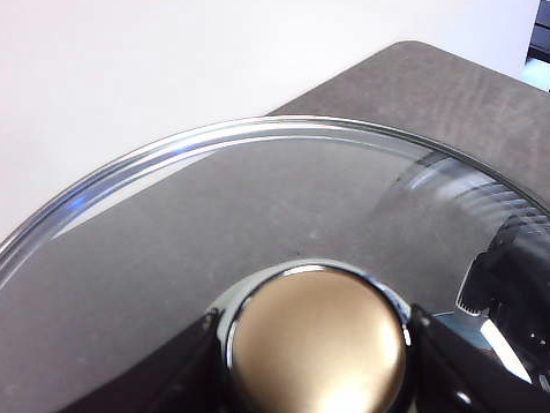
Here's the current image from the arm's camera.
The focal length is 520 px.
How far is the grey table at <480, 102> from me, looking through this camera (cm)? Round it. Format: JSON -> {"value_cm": 94}
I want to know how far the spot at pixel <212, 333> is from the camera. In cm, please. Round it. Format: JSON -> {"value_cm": 12}
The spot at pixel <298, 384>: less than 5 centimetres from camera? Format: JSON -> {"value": false}
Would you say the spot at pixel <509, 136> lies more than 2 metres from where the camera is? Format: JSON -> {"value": false}
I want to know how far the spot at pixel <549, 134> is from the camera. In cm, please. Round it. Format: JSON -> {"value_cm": 86}
